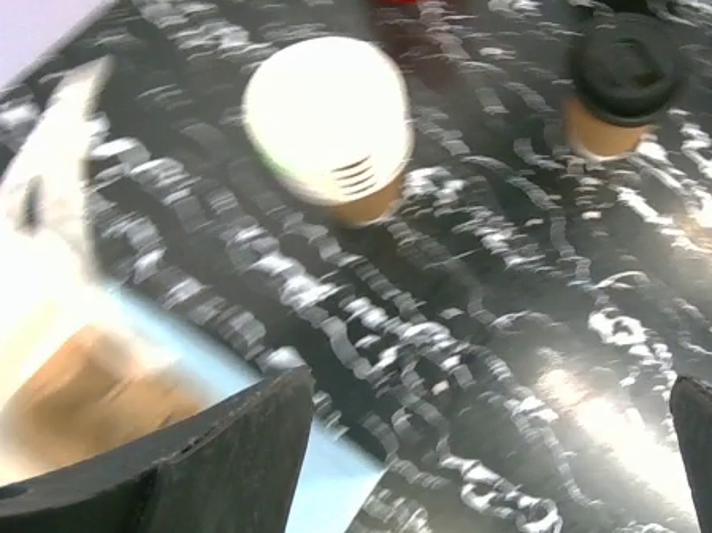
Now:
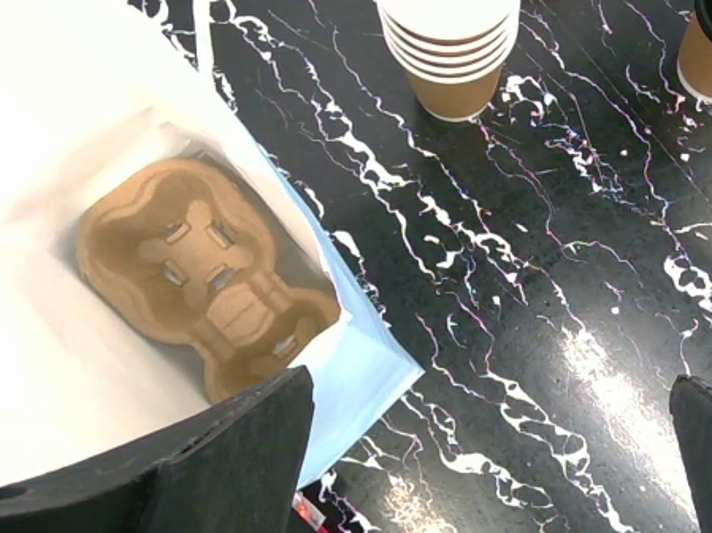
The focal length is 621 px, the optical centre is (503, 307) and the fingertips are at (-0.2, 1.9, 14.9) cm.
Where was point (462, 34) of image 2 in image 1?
[354, 158]
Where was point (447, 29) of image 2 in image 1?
[339, 159]
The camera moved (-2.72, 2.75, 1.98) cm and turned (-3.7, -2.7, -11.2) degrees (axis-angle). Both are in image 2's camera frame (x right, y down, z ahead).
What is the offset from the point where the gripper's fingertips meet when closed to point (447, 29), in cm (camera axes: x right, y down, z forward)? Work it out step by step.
In image 1: (339, 159)
Lens distortion: small
With the camera's turn undone = (339, 159) rotated by (3.7, 2.7, 11.2) degrees = (403, 91)
Shift in y = 91 - 29 = 62 px
Pixels from centre = 91 - 307 = -216 px
Depth = (focal length × move down - pixels from centre × move ahead) / shift = (621 × 2.75 - (-216) × 1.98) / 62 = (1707.75 - (-427.68)) / 62 = 2135.43 / 62 = 34.4 cm
Right of the camera ≈ -3.1 cm
Down from the camera ≈ -15.6 cm
Offset = (right, down, depth) - fingertips = (-3.1, -15.6, 34.4) - (-0.2, 1.9, 14.9) = (-2.9, -17.5, 19.5) cm
Would closing now pinch that exact spot? no
